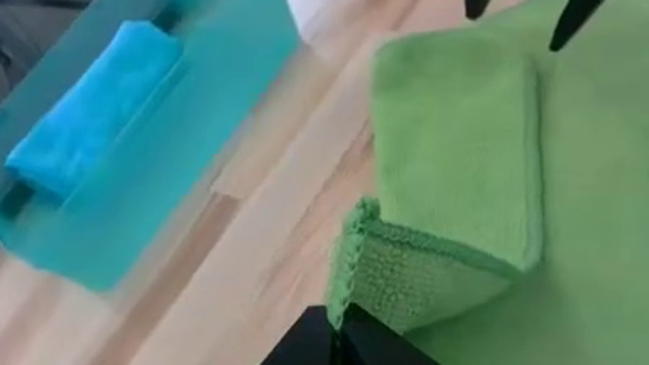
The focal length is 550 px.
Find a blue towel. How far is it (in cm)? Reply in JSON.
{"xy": [65, 144], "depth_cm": 40.9}
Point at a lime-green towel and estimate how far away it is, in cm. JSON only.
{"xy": [648, 338], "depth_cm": 19.6}
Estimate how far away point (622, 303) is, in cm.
20.7
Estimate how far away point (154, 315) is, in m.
0.326
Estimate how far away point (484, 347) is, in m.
0.223
